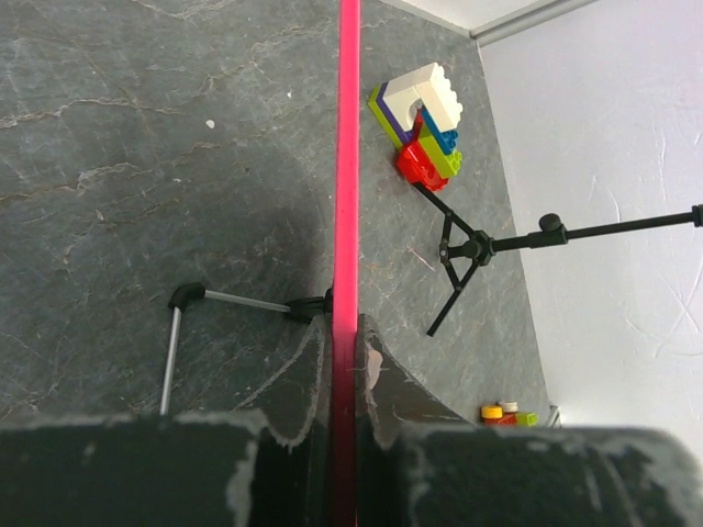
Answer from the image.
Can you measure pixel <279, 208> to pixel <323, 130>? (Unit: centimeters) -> About 10.6 cm.
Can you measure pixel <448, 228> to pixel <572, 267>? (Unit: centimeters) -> About 40.0 cm.
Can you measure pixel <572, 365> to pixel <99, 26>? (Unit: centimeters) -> About 90.0 cm.
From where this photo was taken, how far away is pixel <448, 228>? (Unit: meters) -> About 0.580 m.
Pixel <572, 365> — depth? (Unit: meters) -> About 0.894 m.
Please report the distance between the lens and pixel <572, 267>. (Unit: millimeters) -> About 859 mm.
